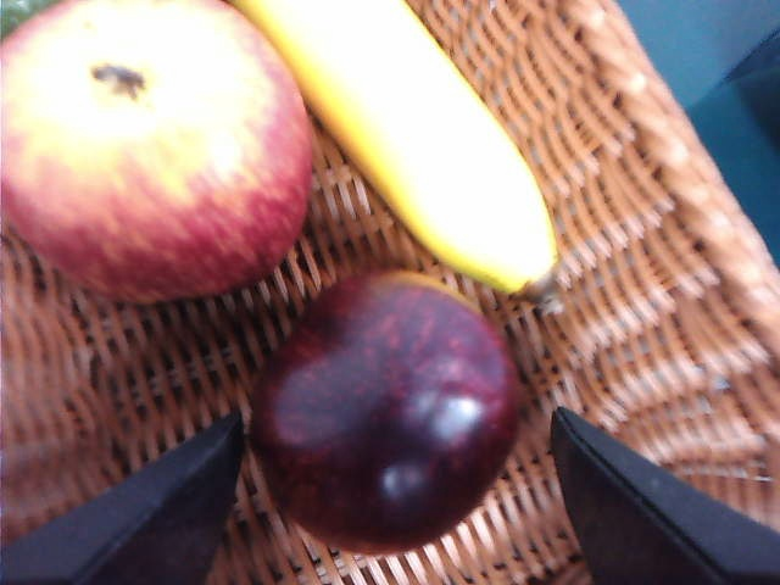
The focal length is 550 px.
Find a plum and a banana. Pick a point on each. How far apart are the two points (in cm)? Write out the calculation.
Plum: pixel (388, 408), depth ≈ 10.1 cm
Banana: pixel (414, 135), depth ≈ 14.3 cm
Offset across the image ≈ 6.2 cm
Depth offset = 14.3 − 10.1 = 4.2 cm
Straight-line distance = √(offset across the image² + depth offset²) = √(6.2² + 4.2²) = 7.5 cm
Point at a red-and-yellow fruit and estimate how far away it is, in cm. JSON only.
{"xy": [148, 135], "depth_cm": 10.6}
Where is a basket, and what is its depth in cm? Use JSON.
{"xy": [658, 244], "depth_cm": 13.9}
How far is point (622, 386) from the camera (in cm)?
15.7
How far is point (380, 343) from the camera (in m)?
0.106
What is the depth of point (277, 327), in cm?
16.6
